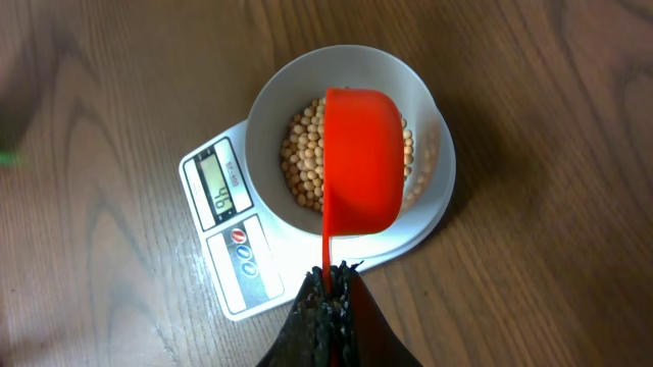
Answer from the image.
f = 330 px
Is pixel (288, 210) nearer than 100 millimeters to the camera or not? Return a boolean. False
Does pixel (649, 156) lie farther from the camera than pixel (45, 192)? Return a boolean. False
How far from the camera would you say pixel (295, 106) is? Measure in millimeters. 238 millimeters
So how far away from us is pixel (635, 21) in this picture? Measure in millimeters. 243 millimeters
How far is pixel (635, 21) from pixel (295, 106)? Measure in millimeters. 258 millimeters
